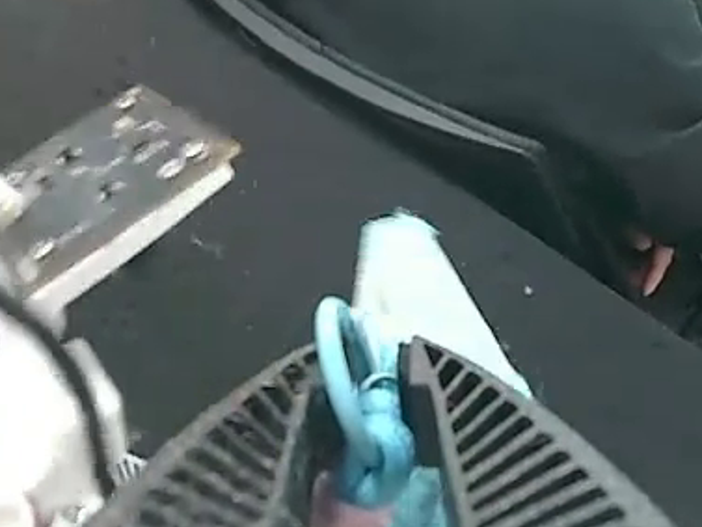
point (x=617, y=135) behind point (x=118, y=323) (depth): 0.202 metres.
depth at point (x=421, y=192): 0.525 metres.
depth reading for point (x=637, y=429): 0.395 metres.
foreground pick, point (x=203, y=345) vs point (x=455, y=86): Point (x=203, y=345).
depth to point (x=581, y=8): 0.560 metres.
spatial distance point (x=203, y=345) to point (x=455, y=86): 0.309 metres.
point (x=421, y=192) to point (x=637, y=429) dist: 0.203 metres.
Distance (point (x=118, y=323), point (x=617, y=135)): 0.379 metres.
